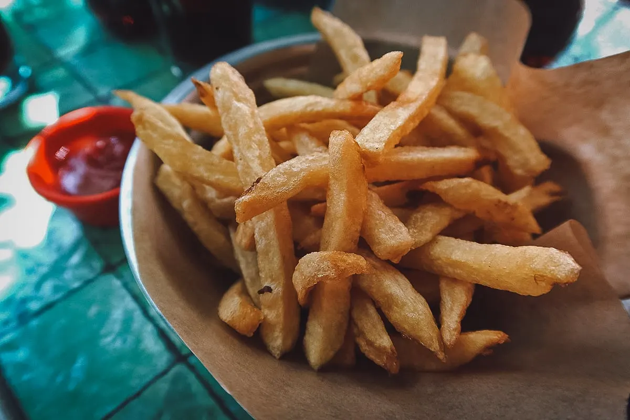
Give an estimate of the distance between the ketchup at 92,165 and the golden crispy fry at 265,223. I need it in centimeters. Round it. Answer in a sentence.
Answer: The segment joining the ketchup at 92,165 and the golden crispy fry at 265,223 has a length of 12cm.
Please compare the golden crispy fry at 265,223 and point 438,7 and say which is nearer to the camera. Answer in a sentence.
Answer: Of the golden crispy fry at 265,223 and point 438,7, the shallower in depth is the golden crispy fry at 265,223.
If I'm looking through this camera, how far away is the ketchup (centimeters)? Round it. Answer in a sentence.
Answer: From the lens, the ketchup is about 25cm away.
How far off is point 126,42 from whoever took this picture (centimeters)? Round it. Answer in a sentence.
Answer: The distance between the lens and point 126,42 is 35cm.
If I'm looking through this camera, how far away is point 19,280 (centimeters)? Round it. Answer in a sentence.
Answer: Along the camera's viewing axis, point 19,280 is 23cm out.
